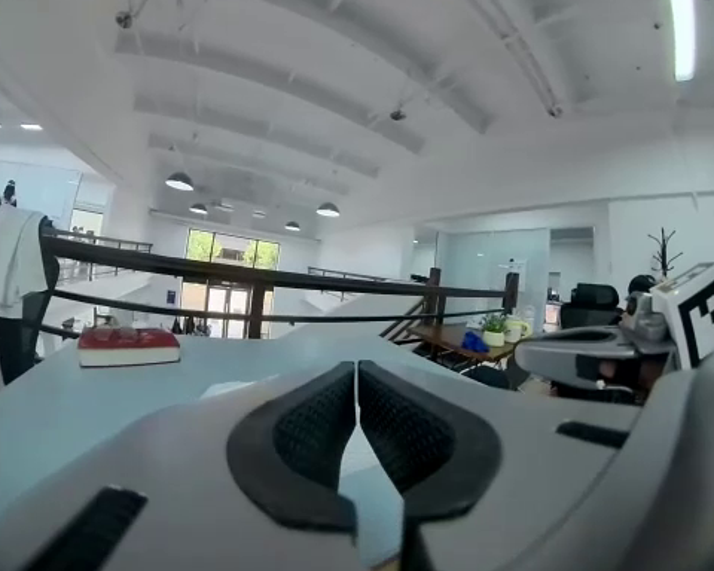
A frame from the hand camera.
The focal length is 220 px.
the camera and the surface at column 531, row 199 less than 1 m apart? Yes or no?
no

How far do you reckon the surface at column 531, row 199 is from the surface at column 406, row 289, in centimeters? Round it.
approx. 308 cm

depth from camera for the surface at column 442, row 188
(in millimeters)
approx. 4163 mm

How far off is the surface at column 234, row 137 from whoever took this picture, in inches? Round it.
approx. 157 in

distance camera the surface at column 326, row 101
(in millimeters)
approx. 3057 mm

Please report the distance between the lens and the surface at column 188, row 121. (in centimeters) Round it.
approx. 310 cm

